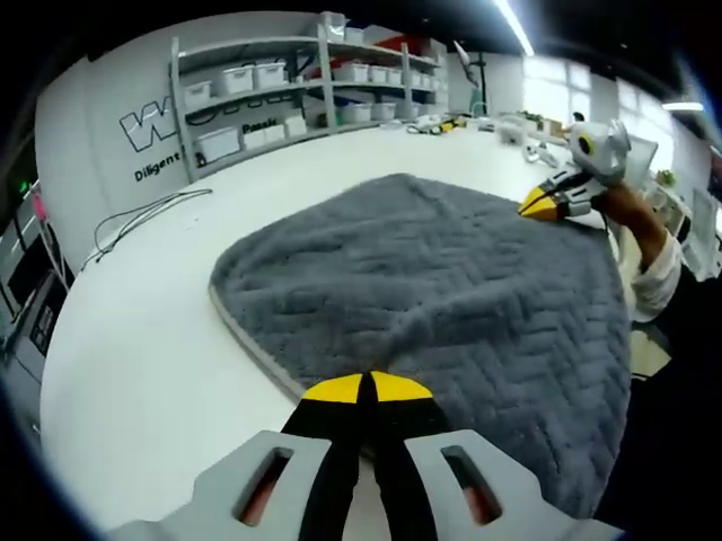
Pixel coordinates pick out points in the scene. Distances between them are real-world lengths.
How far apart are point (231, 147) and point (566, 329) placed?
253.5 centimetres

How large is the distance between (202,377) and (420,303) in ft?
0.525

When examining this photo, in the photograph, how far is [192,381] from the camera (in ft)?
0.400

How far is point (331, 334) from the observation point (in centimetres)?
14.1

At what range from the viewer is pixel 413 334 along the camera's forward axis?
132mm

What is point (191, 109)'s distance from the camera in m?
1.187

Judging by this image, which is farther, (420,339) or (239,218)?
(239,218)

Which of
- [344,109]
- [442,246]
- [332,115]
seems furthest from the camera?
[344,109]

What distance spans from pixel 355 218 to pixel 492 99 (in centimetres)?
589.2

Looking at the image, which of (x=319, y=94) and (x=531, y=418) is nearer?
(x=531, y=418)

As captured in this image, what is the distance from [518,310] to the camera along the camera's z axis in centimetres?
13.4

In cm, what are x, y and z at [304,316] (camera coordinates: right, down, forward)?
(-4.1, 3.0, 15.4)

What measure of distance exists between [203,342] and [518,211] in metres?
0.357

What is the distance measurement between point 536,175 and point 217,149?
238.0 centimetres

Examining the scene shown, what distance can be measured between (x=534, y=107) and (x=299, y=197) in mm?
5814

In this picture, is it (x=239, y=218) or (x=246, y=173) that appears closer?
(x=239, y=218)

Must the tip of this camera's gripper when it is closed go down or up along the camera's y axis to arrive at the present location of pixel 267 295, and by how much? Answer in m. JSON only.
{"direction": "up", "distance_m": 0.031}

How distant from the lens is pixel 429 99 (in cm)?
371.1

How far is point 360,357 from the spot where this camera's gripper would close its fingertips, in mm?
3

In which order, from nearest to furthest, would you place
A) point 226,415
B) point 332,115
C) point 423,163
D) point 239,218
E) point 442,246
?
point 226,415 → point 442,246 → point 239,218 → point 423,163 → point 332,115

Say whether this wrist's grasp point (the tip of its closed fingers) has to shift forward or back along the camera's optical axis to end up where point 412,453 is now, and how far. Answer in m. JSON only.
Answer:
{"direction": "back", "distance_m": 0.072}

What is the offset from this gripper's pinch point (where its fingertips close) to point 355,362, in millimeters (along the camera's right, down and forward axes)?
(-3, 0, -1)

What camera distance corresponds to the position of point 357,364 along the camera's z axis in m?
0.123

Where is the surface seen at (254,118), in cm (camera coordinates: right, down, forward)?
(-126.5, -172.3, 210.5)

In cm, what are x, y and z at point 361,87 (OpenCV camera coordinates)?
(-6.0, -266.3, 273.6)

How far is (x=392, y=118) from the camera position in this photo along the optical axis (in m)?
3.006

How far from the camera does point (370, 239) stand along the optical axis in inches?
8.58
